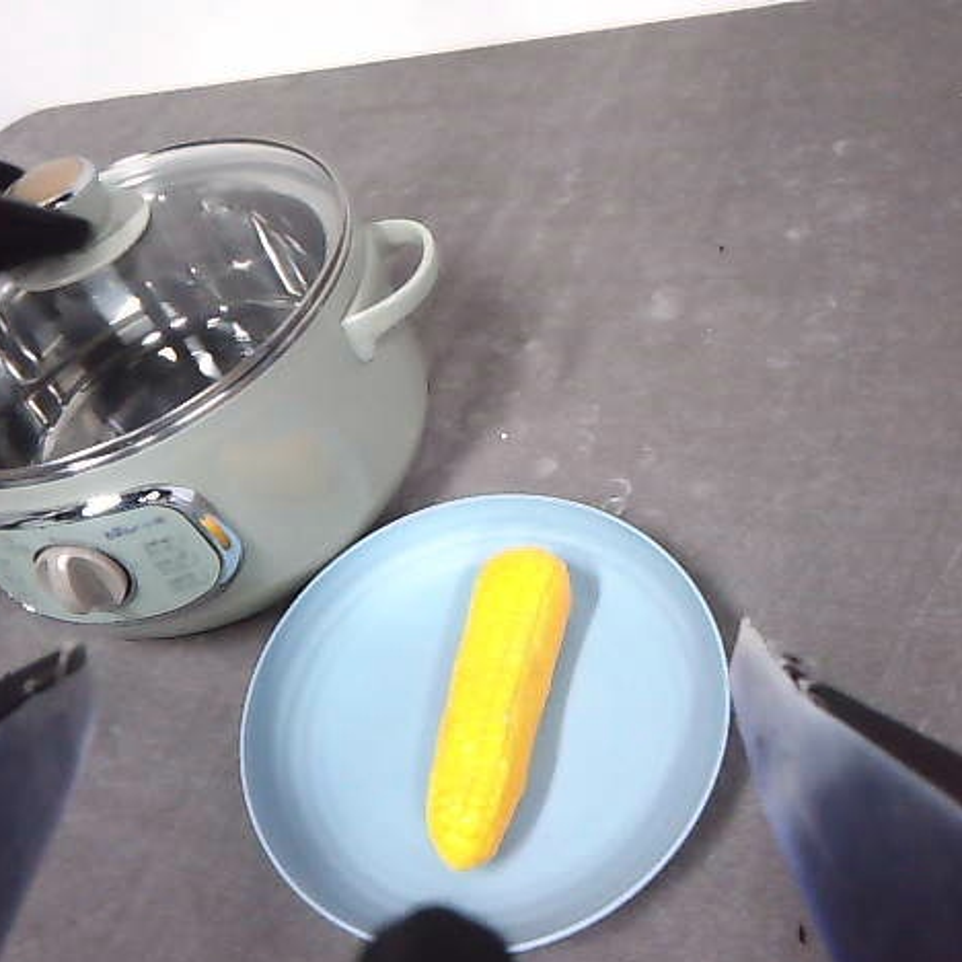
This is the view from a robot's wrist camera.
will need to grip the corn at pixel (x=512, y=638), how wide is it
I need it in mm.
37 mm

